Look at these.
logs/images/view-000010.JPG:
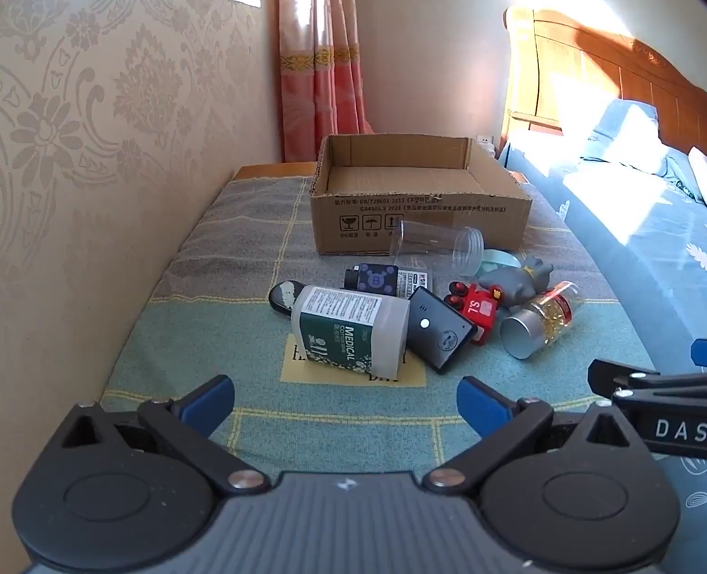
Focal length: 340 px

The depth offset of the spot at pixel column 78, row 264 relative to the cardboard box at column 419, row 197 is -119 millimeters.
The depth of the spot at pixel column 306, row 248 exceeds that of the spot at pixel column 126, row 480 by 356 millimeters.
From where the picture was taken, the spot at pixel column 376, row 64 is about 1266 millimeters away.
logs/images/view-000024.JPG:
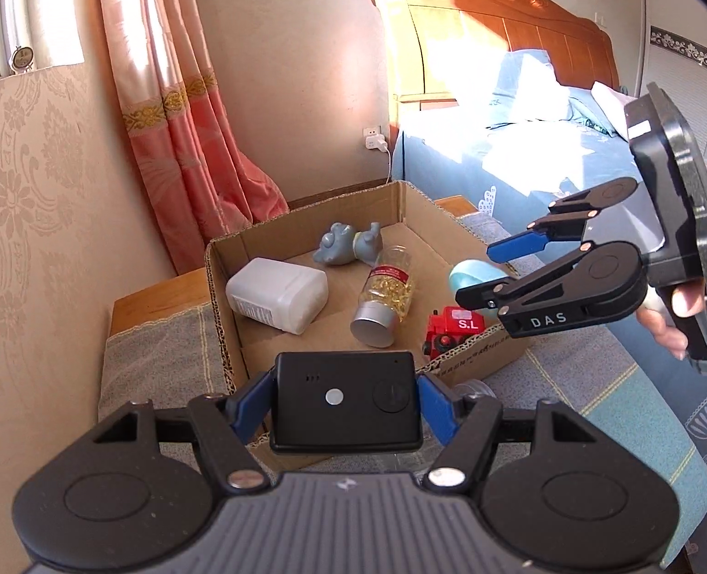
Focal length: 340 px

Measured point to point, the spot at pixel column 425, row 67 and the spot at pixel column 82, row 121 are 1189 millimeters apart.
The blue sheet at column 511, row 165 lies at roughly 852 millimeters from the camera.
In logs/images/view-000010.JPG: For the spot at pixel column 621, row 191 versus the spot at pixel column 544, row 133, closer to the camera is the spot at pixel column 621, row 191.
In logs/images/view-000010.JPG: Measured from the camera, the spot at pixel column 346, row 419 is 243 millimeters away.
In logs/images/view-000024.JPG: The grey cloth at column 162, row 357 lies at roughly 319 millimeters from the camera.
